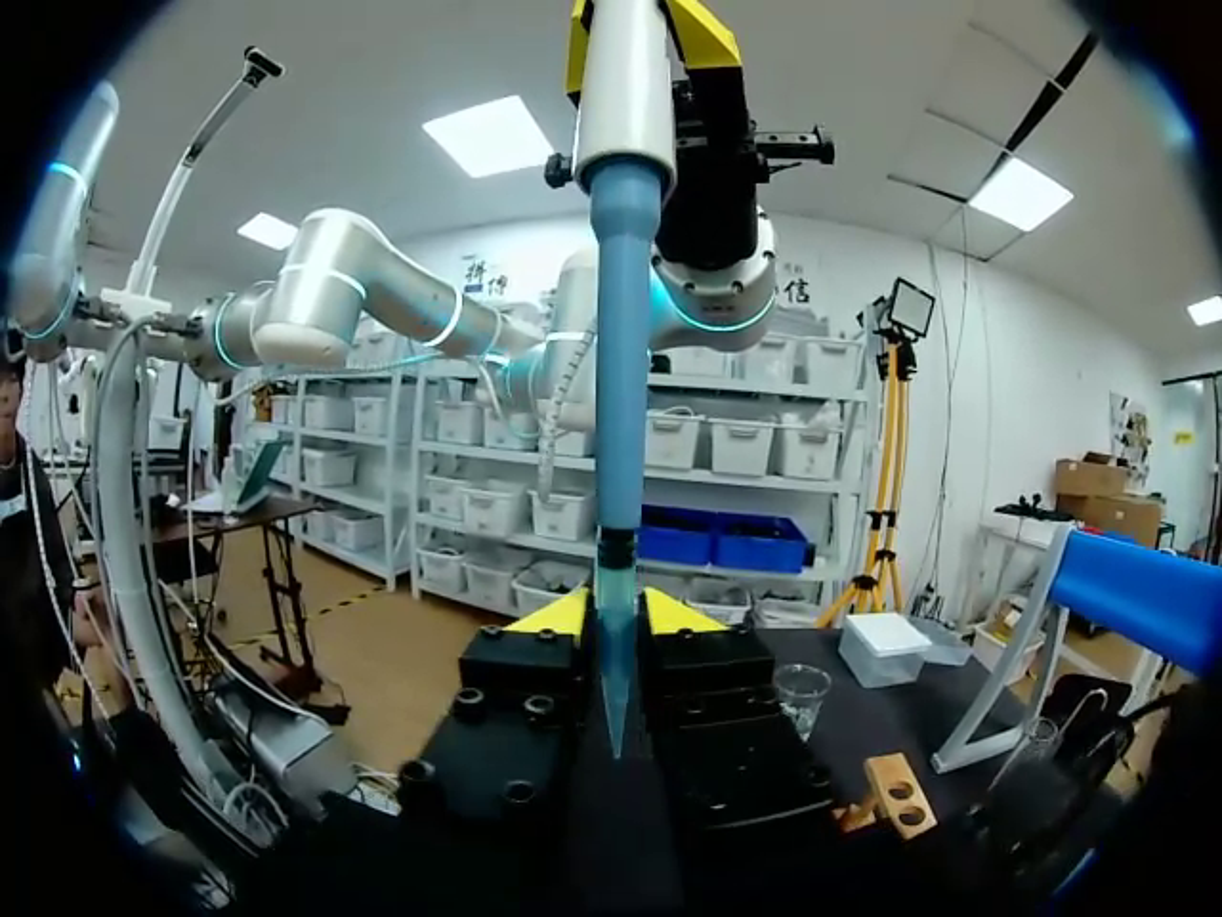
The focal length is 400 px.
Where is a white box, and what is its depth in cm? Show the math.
Position in the image: (562, 516)
Edge pixels: (561, 491), (561, 539)
Apparent size = 539 - 491 = 48 px
True size ~ 24.1 cm
Depth = focal length * true size / apparent size = 400 * 24.1 / 48 = 200.8 cm
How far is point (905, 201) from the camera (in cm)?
161.6
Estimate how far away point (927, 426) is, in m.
1.95
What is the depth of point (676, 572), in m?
2.15
